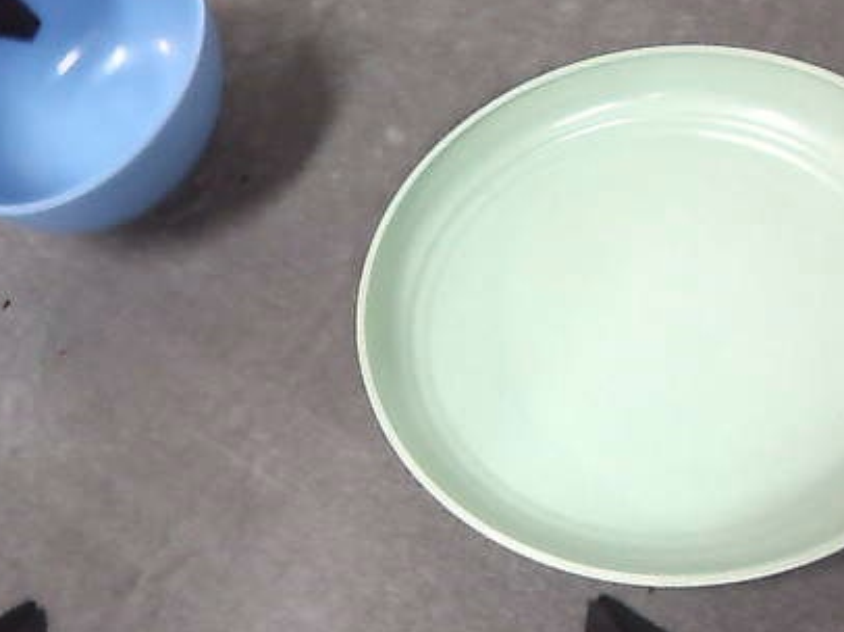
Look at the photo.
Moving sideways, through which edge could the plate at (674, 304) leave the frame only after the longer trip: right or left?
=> left
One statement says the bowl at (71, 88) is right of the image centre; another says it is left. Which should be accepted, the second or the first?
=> the second
